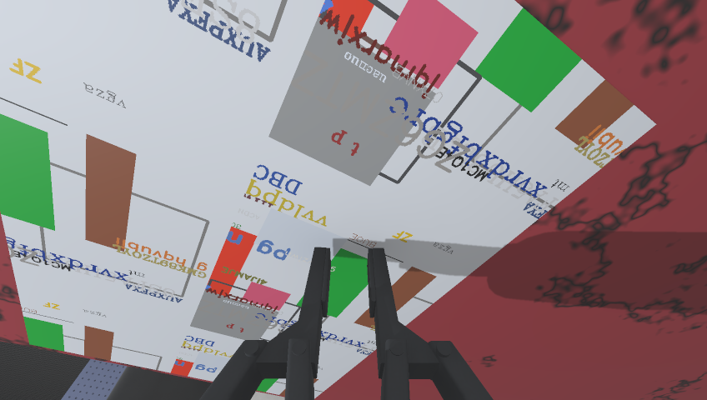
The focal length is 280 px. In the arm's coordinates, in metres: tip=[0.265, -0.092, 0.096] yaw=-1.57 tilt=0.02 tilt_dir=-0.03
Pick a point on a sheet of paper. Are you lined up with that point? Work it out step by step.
Sheet of paper: pixel (273, 160)
Going straight down, the gripper lands at: (349, 246)
Offset right in the picture: about -0.030 m
Offset up in the picture: about 0.047 m
Picture right, in the arm's axes = (cos(yaw), sin(yaw)) = (cos(-1.57), sin(-1.57)) = (0.001, -1.000)
Picture up, in the arm's axes = (-sin(yaw), cos(yaw)) = (1.000, 0.001)
Move = offset right * picture right + offset up * picture up = -0.030 * (0.001, -1.000) + 0.047 * (1.000, 0.001) = (0.047, 0.030) m
Goal = tip + move = (0.265, -0.092) + (0.047, 0.030) = (0.312, -0.062) m
Distance to move = sqrt(0.047^2 + 0.030^2) = 0.056 m
Lined up (within 0.02 m)? 0.056 >= 0.02, so no
